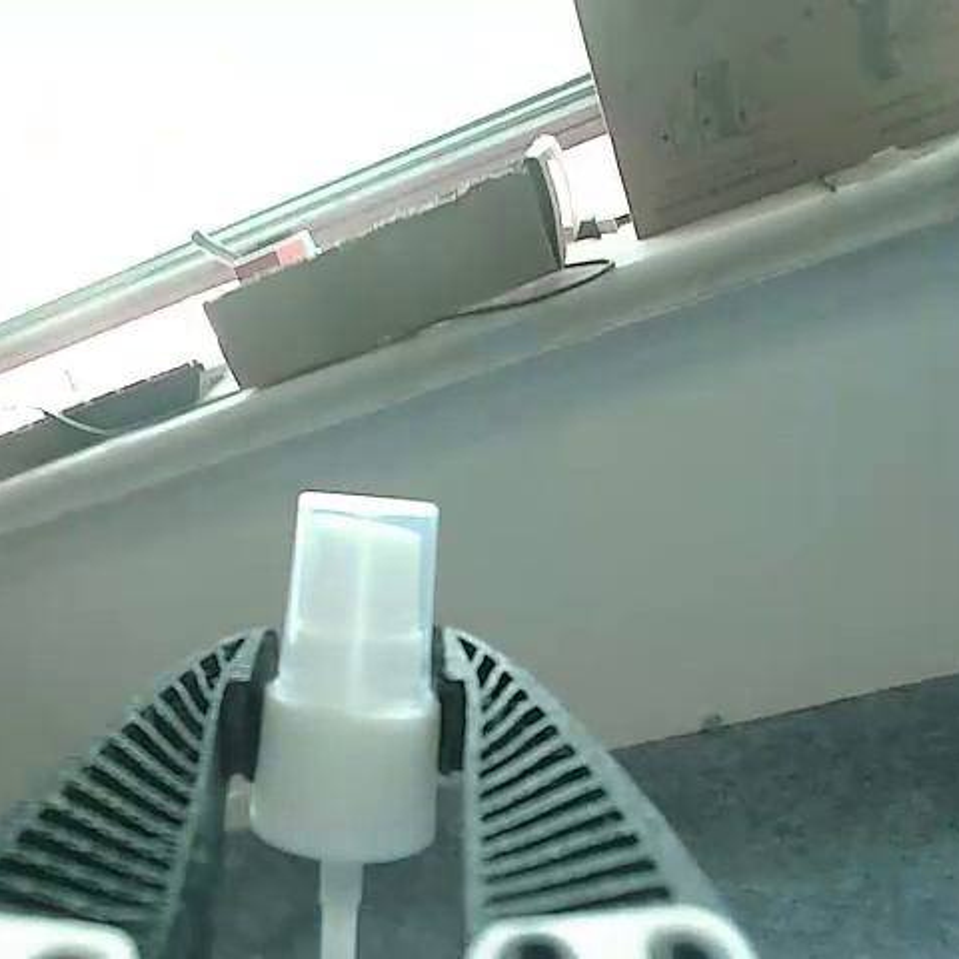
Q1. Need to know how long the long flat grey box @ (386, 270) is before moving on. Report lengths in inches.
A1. 6.8 in.

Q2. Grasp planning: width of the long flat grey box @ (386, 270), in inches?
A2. 2.0 in.

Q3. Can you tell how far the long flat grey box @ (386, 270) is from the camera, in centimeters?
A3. 41.7 cm.

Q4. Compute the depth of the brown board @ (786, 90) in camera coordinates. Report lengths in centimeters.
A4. 40.4 cm.

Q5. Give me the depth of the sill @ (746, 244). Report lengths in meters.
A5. 0.393 m.

